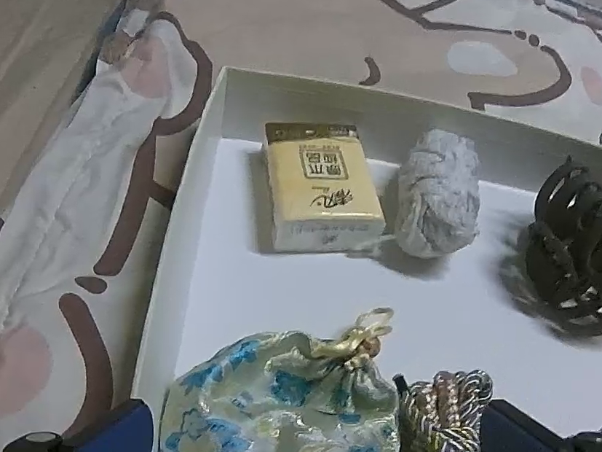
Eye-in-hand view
required jaw opening for the grey yarn ball ... 0.04 m.
far object the yellow box vs the floral drawstring pouch ... The yellow box.
